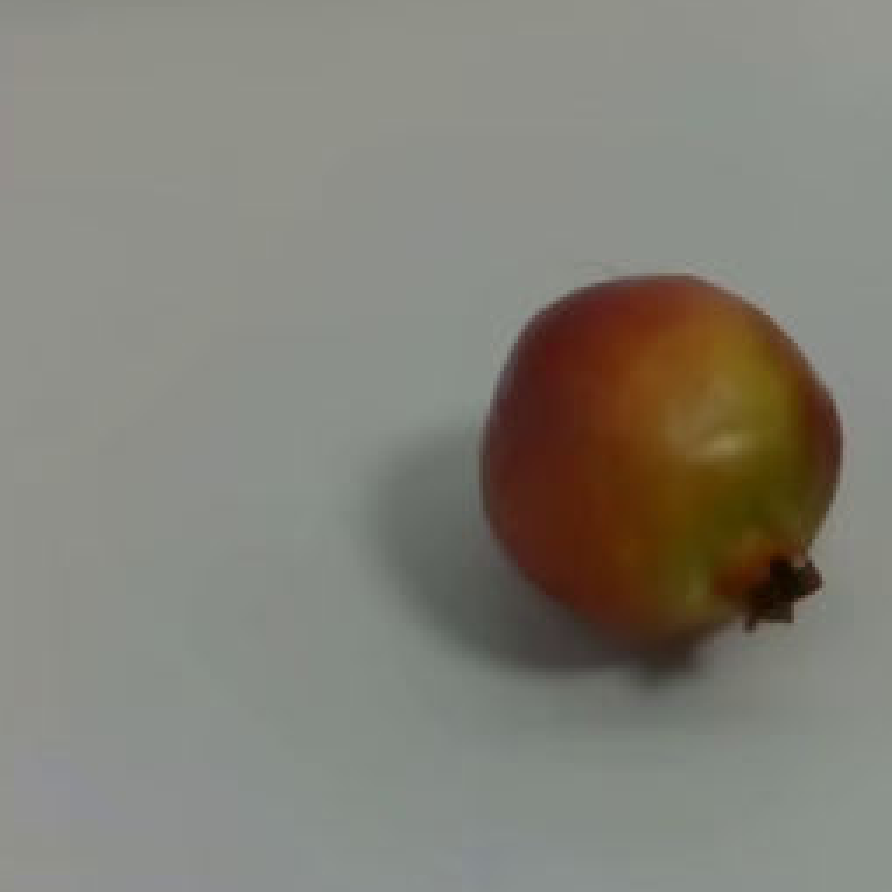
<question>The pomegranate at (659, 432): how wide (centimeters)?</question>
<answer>approx. 6.3 centimeters</answer>
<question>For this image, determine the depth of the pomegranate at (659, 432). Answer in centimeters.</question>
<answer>approx. 35.9 centimeters</answer>
